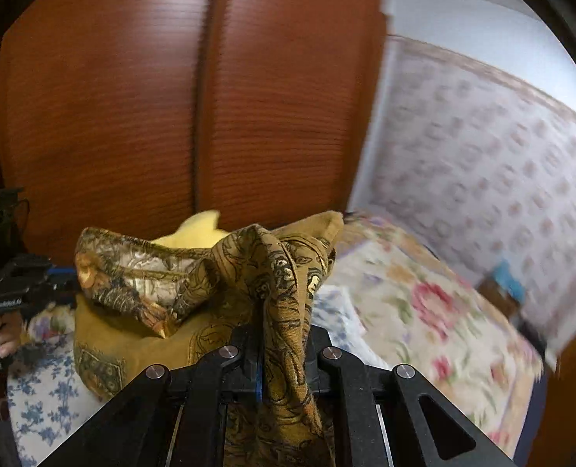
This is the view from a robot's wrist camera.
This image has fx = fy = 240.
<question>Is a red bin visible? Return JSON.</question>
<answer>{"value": false}</answer>
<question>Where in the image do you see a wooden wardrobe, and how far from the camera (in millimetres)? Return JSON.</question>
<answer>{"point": [191, 103], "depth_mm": 603}</answer>
